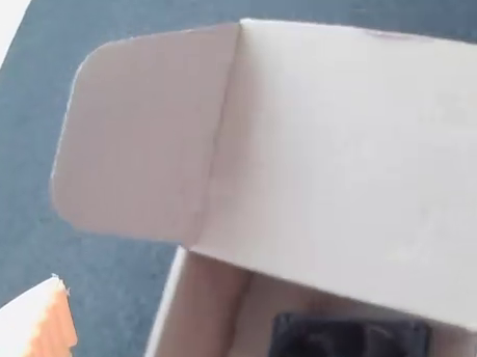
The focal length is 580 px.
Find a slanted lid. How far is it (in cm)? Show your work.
Location: (343, 161)
Edge pixels: (264, 272), (327, 26)
Span in pixels = √((327 − 264)² + (272 − 26)²) = 254 px
Real span ≈ 12.9 cm
Distance = focal length × real span ÷ span in pixels = 580 × 12.9 ÷ 254 = 29.5 cm
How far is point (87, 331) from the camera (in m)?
0.43
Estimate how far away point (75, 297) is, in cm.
43.9
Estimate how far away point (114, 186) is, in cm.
26.0
